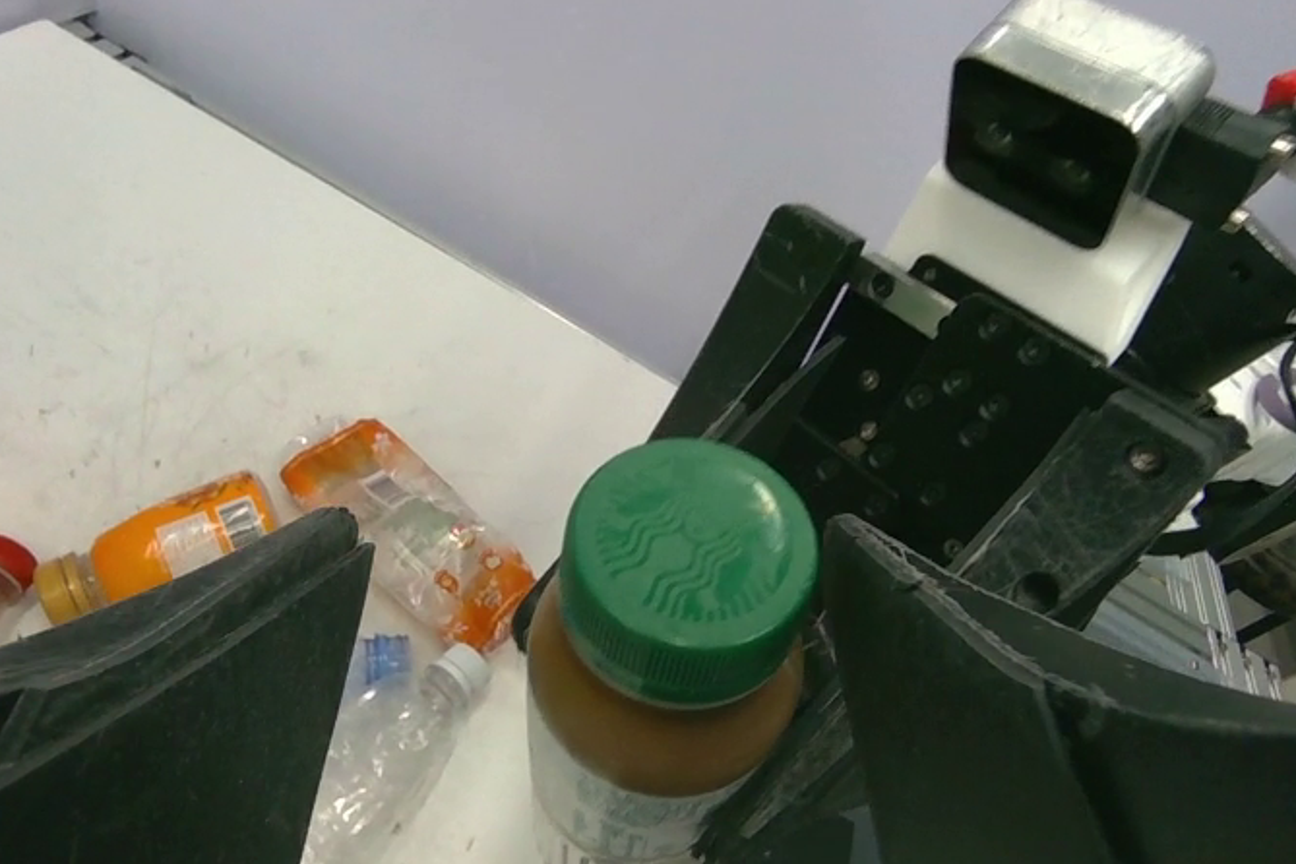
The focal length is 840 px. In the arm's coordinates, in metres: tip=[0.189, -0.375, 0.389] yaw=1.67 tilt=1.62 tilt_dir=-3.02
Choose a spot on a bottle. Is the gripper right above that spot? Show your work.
Bottle: at (665, 669)
Where the gripper would land: (588, 527)
Offset right in the picture ≈ 0.008 m
Offset up in the picture ≈ -0.032 m
Picture right, in the arm's axes = (cos(yaw), sin(yaw)) = (cos(1.67), sin(1.67)) = (-0.099, 0.995)
Picture up, in the arm's axes = (-sin(yaw), cos(yaw)) = (-0.995, -0.099)
Move = offset right × picture right + offset up × picture up = 0.008 × (-0.099, 0.995) + (-0.032) × (-0.995, -0.099) = (0.031, 0.011) m
New position = tip + move = (0.189, -0.375) + (0.031, 0.011) = (0.220, -0.364) m
Length of the move = √(0.031² + 0.011²) = 0.033 m
Lined up (within 0.02 m)? 0.033 ≥ 0.02, so no
